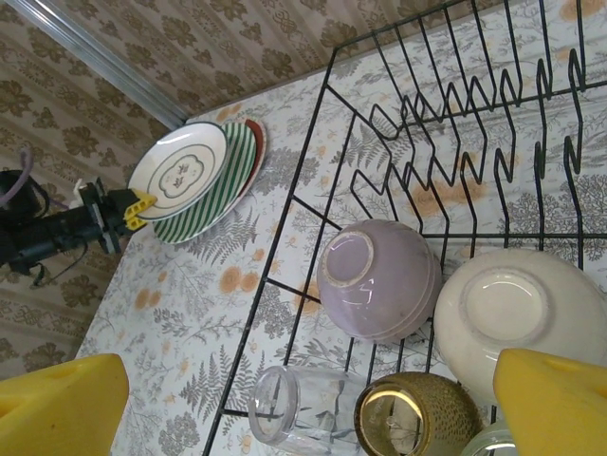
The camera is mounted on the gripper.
In photo terms, if a rope tied to the amber cup seen at (418, 414) is pulled leftwards, does the amber cup seen at (418, 414) move toward the centre or away from the centre? Answer: toward the centre
Would the centre of the photo get closer to the upturned cream cup seen at (507, 310) if the upturned cream cup seen at (507, 310) were nudged slightly leftward? Answer: yes
